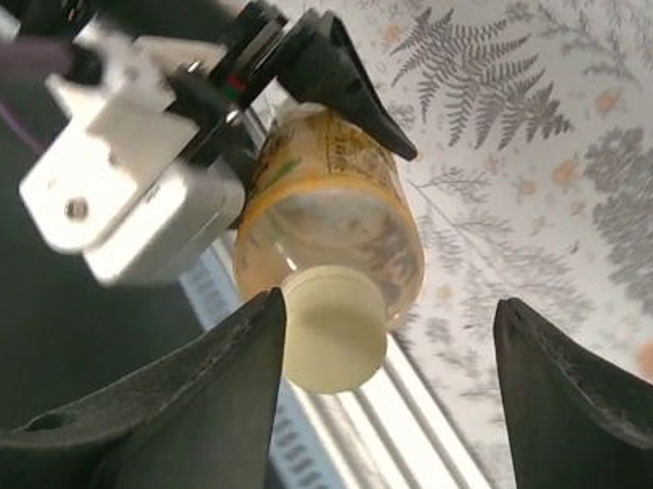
Input: my fingertips and the white cap at (334, 305), less than 3 centimeters apart?
A. Yes B. No
Output: A. Yes
